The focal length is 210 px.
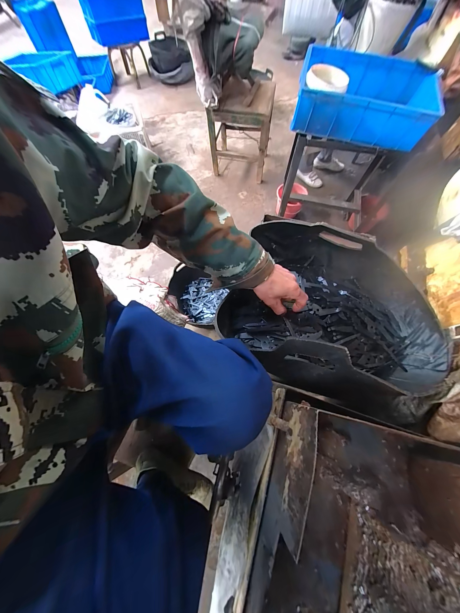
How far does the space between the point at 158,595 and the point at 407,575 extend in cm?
31.7

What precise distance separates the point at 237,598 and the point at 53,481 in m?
0.34

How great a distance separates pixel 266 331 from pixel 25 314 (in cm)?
37.5

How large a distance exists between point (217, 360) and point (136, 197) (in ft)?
0.74

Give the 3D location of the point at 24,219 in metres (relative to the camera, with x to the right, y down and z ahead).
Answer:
(-0.149, -0.063, 0.151)

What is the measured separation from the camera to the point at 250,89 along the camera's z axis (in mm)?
1465

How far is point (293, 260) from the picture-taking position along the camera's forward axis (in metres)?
0.54

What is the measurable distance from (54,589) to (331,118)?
4.372ft

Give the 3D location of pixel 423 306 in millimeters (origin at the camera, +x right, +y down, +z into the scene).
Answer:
(393, 1, 425)

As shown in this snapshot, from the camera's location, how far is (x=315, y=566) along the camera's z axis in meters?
0.36

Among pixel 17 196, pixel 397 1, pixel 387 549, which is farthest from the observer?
pixel 397 1

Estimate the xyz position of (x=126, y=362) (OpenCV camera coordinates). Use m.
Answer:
(-0.142, 0.077, 0.288)

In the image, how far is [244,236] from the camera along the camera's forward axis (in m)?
0.34

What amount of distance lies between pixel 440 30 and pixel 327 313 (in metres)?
1.51

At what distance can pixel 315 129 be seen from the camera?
2.888 ft

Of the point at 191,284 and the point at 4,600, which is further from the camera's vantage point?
the point at 191,284

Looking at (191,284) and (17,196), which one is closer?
(17,196)

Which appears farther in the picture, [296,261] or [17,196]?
[296,261]

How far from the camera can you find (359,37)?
3.053 feet

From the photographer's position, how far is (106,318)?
0.31 m

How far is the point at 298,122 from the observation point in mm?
888

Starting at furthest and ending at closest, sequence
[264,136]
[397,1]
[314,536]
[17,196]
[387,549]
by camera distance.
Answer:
[264,136]
[397,1]
[314,536]
[387,549]
[17,196]

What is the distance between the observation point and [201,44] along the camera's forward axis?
110.6 centimetres
